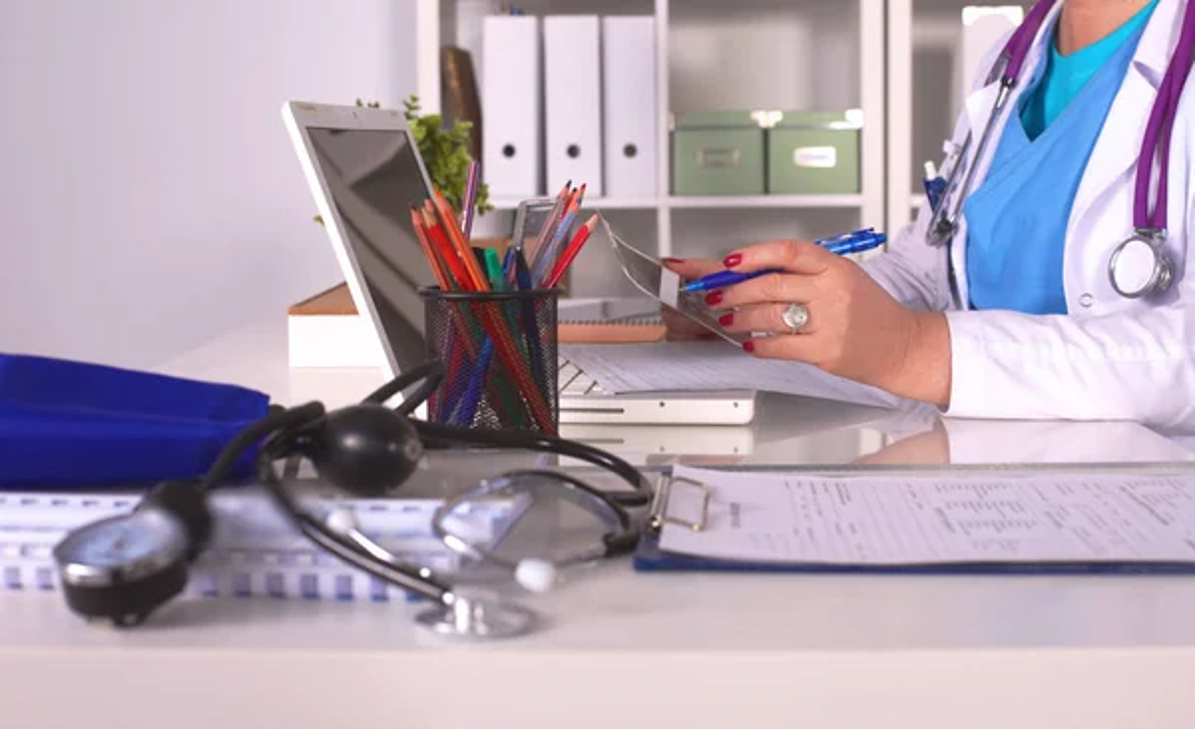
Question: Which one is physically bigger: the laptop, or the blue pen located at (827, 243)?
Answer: The laptop

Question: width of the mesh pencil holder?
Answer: Around 0.09 m

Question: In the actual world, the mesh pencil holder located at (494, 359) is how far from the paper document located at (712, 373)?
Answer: Around 0.35 m

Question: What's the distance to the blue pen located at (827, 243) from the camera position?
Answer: Around 1.86 m

